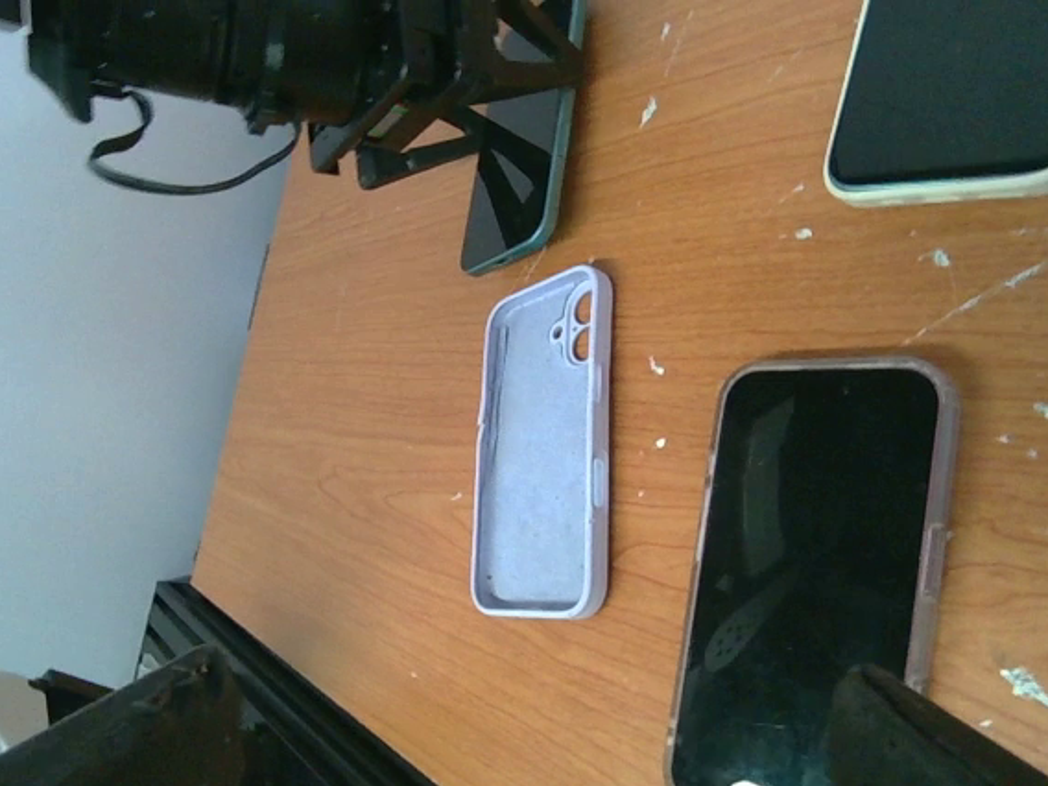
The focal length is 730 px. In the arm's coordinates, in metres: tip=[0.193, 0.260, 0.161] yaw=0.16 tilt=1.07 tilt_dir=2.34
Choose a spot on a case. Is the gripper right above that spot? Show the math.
Case: at (541, 462)
Going straight down, the gripper lands at: (946, 680)
Error right in the picture ~ -0.150 m
Error up in the picture ~ 0.094 m
Picture right, in the arm's axes = (cos(yaw), sin(yaw)) = (cos(0.16), sin(0.16)) = (0.987, 0.159)
Picture up, in the arm's axes = (-sin(yaw), cos(yaw)) = (-0.159, 0.987)
Move = error right * picture right + error up * picture up = -0.150 * (0.987, 0.159) + 0.094 * (-0.159, 0.987) = (-0.163, 0.069) m
New position = tip + move = (0.193, 0.260) + (-0.163, 0.069) = (0.030, 0.329) m
Distance to move = sqrt((-0.163)**2 + 0.069**2) = 0.177 m
Lined up (within 0.02 m)? 0.177 >= 0.02, so no
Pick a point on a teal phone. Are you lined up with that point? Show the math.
Teal phone: at (524, 146)
Going straight down, the gripper lands at: (946, 680)
Error right in the picture ~ -0.141 m
Error up in the picture ~ 0.250 m
Picture right, in the arm's axes = (cos(yaw), sin(yaw)) = (cos(0.16), sin(0.16)) = (0.987, 0.159)
Picture up, in the arm's axes = (-sin(yaw), cos(yaw)) = (-0.159, 0.987)
Move = error right * picture right + error up * picture up = -0.141 * (0.987, 0.159) + 0.250 * (-0.159, 0.987) = (-0.179, 0.224) m
New position = tip + move = (0.193, 0.260) + (-0.179, 0.224) = (0.014, 0.484) m
Distance to move = sqrt((-0.179)**2 + 0.224**2) = 0.287 m
Lined up (within 0.02 m)? 0.287 >= 0.02, so no
